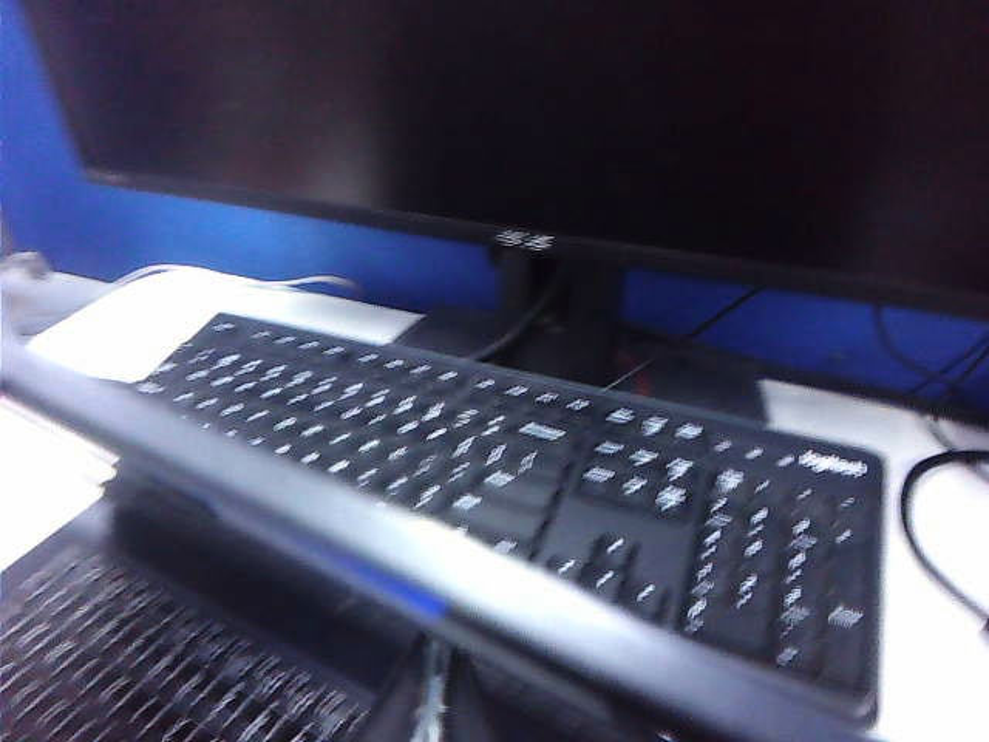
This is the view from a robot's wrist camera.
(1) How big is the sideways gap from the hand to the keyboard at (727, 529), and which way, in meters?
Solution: It comes to 0.113 m right.
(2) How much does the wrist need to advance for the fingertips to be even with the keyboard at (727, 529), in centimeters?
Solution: Estimated 18.9 cm.
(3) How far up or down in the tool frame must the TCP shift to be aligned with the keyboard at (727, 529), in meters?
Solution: The gripper should go 0.162 m down.
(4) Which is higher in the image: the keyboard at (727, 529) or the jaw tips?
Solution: In the image, the keyboard at (727, 529) appears higher than the jaw tips.
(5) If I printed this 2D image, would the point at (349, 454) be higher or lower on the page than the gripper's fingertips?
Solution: The point at (349, 454) is higher in the 2D image.
